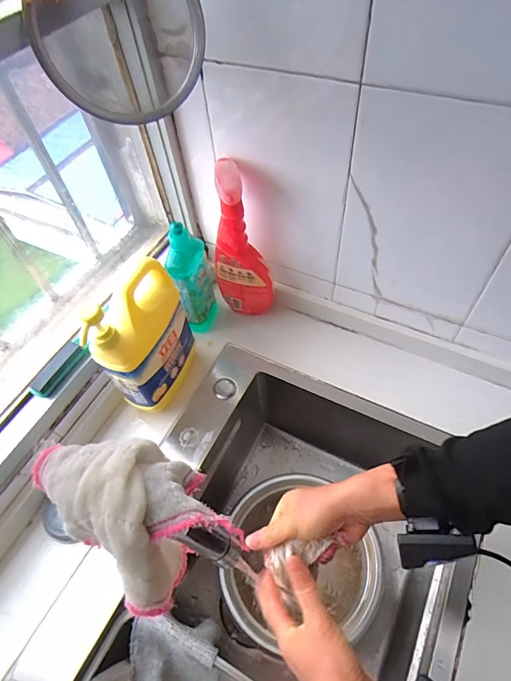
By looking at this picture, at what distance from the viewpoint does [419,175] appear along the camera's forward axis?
0.474m

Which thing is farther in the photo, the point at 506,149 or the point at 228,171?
the point at 228,171

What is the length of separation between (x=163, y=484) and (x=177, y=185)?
0.517 meters

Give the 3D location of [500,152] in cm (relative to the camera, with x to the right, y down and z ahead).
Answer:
(25.9, -19.9, 42.4)

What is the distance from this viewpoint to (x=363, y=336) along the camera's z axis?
0.705 m

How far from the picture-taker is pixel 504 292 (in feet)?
1.777

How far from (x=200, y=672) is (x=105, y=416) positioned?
0.370m

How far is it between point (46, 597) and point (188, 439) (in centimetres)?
28.5

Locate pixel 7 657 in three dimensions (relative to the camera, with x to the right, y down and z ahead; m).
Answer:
(-0.312, 0.399, 0.505)

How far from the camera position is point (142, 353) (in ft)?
1.701

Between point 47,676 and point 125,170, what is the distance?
2.365ft

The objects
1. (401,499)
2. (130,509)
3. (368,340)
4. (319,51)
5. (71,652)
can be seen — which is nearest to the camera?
(130,509)

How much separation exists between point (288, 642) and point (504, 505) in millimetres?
246

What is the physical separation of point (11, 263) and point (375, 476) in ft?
1.853

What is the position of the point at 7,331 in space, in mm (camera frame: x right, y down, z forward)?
(-379, -13, 612)

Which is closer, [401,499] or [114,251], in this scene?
[401,499]

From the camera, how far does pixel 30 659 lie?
1.593 feet

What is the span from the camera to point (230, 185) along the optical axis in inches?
20.50

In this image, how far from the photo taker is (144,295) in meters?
0.525

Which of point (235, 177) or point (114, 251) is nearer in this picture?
point (235, 177)

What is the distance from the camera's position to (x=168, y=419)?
0.681 m

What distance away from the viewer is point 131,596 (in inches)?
10.23

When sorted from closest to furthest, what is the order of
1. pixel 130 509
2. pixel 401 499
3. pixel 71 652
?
pixel 130 509 → pixel 401 499 → pixel 71 652
